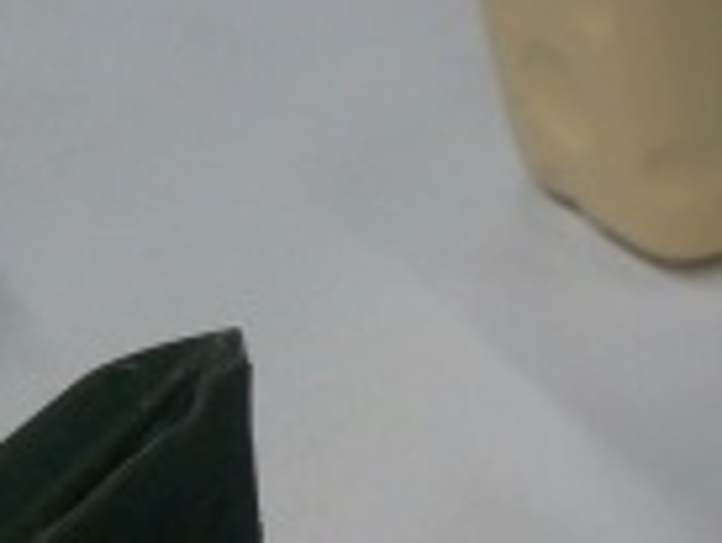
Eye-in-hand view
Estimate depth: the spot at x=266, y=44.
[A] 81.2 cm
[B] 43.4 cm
B
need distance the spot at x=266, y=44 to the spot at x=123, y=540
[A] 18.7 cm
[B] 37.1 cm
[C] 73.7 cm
B
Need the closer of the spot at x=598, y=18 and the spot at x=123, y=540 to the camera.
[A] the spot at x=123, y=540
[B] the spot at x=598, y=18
A
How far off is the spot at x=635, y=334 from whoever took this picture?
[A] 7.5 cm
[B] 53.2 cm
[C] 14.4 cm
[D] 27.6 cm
D
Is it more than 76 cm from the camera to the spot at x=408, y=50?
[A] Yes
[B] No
B
